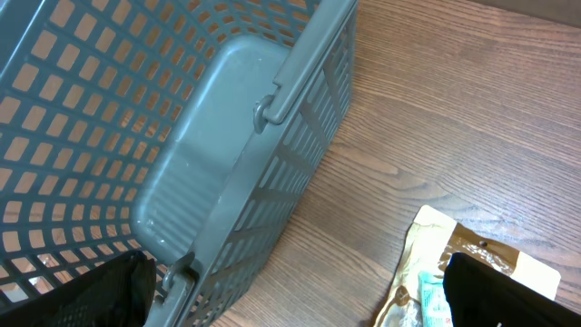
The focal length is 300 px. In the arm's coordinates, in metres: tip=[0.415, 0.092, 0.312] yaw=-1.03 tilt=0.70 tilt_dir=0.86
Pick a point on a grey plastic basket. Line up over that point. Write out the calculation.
Grey plastic basket: at (176, 98)
Where the gripper would land: (350, 235)
Offset right in the image ≈ -0.246 m
Offset up in the image ≈ 0.197 m
Image right, in the arm's axes = (cos(yaw), sin(yaw)) = (cos(-1.03), sin(-1.03)) = (0.515, -0.857)
Image up, in the arm's axes = (-sin(yaw), cos(yaw)) = (0.857, 0.515)
Move = offset right × image right + offset up × image up = -0.246 × (0.515, -0.857) + 0.197 × (0.857, 0.515) = (0.042, 0.312) m
Goal = tip + move = (0.415, 0.092) + (0.042, 0.312) = (0.457, 0.404) m
Distance to move = √(0.042² + 0.312²) = 0.315 m
Lined up before the move (within 0.02 m)? 0.315 ≥ 0.02, so no
